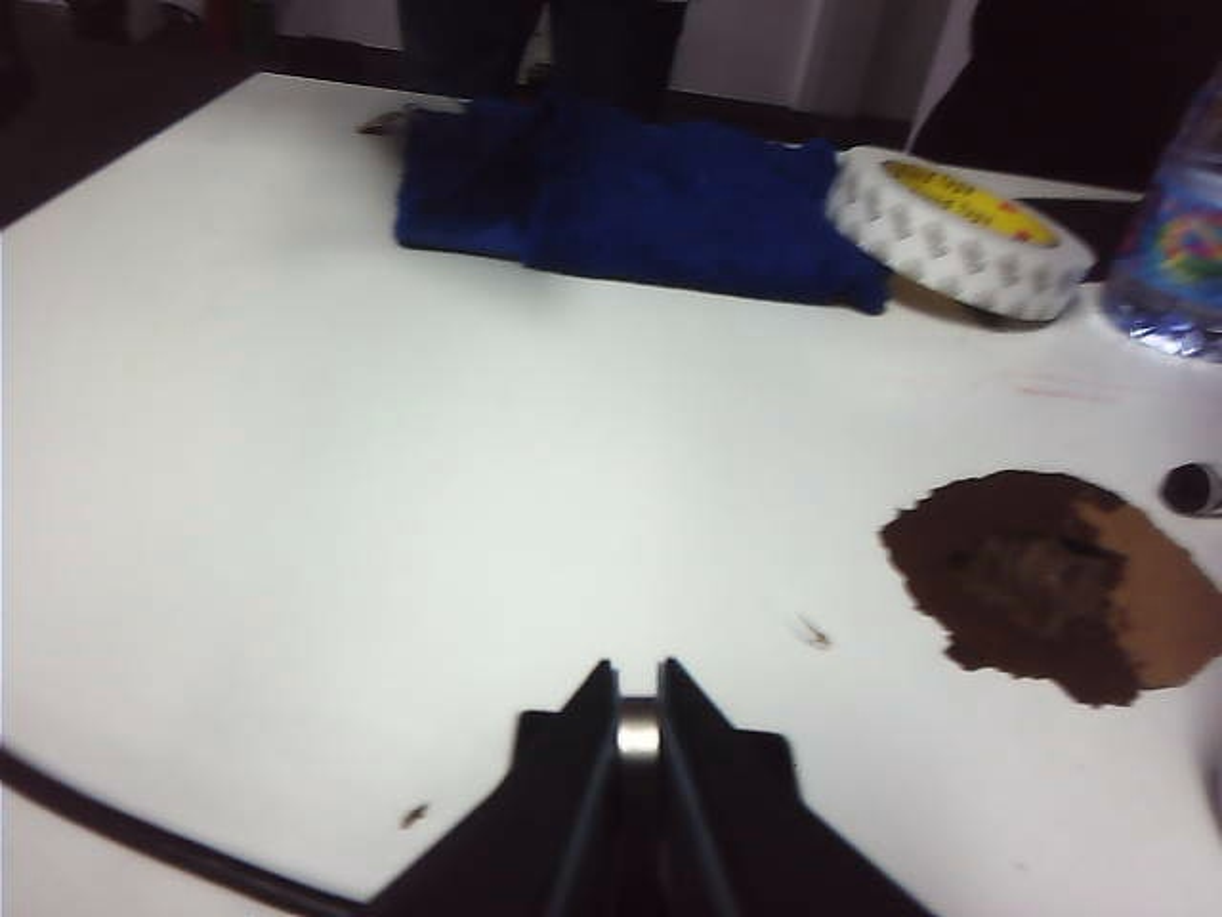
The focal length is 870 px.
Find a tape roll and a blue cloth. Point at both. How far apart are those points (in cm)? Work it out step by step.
Tape roll: pixel (948, 234), depth ~ 34.9 cm
Blue cloth: pixel (566, 186), depth ~ 37.2 cm
Difference across the image ~ 15.7 cm
Depth difference = 37.2 - 34.9 = 2.3 cm
Distance = sqrt(difference across the image**2 + depth difference**2) = sqrt(15.7**2 + 2.3**2) = 15.9 cm
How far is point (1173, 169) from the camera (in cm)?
36.3
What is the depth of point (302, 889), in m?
0.15
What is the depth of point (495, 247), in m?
0.36
